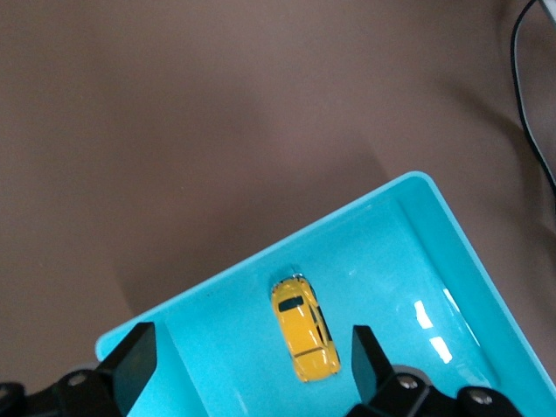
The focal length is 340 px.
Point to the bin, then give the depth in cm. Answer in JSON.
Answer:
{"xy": [469, 260], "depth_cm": 24.3}

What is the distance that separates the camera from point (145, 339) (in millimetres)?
139

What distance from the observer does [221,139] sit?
38.6 cm

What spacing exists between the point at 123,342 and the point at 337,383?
289mm

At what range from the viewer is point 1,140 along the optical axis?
438 millimetres

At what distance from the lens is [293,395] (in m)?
0.363

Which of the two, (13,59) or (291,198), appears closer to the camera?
(291,198)

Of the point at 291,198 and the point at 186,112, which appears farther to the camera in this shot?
the point at 186,112

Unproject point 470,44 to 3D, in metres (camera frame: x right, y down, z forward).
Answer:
(0.198, -0.169, 0.343)

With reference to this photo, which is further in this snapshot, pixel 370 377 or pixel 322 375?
pixel 322 375

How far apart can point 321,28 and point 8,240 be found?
46.6 centimetres

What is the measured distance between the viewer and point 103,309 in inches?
15.98

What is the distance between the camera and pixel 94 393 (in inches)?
3.91

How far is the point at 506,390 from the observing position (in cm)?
31.1

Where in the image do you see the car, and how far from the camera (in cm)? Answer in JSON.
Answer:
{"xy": [306, 330], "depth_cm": 33.1}

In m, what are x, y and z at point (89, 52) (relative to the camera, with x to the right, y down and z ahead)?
(-0.235, -0.195, 0.419)

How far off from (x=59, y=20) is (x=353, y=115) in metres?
0.391

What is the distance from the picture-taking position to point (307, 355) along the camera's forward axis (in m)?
0.331

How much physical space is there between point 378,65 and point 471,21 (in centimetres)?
10.1
